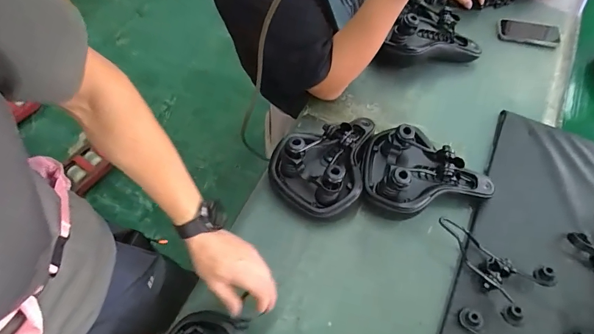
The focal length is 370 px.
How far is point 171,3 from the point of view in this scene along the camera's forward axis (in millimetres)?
2007

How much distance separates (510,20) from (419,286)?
2.510ft

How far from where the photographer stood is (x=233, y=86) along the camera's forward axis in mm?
1913

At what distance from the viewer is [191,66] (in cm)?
199.0

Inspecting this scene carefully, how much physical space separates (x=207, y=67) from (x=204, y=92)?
0.130 m

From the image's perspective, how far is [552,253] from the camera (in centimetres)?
67.9

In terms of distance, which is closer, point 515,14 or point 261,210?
point 261,210

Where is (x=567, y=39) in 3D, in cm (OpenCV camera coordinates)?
(70.8, -33.3, 95.9)

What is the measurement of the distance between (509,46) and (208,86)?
145.3cm

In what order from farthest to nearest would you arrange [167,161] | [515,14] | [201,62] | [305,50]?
[201,62]
[515,14]
[305,50]
[167,161]

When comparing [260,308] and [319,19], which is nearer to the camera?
[260,308]

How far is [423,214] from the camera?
74.6cm

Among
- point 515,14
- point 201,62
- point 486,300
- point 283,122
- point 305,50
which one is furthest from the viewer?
point 201,62

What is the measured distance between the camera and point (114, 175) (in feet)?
4.959

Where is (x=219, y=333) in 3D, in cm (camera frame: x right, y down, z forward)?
(-12.2, 26.2, 57.7)

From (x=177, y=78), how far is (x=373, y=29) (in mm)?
1537

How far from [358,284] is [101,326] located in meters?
0.454

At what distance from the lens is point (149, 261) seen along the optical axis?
614mm

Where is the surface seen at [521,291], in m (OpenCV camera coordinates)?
(0.404, 0.224, 0.658)

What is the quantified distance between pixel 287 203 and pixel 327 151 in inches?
5.32

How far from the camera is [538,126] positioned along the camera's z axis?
80.1 centimetres

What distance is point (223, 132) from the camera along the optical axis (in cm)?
198.0
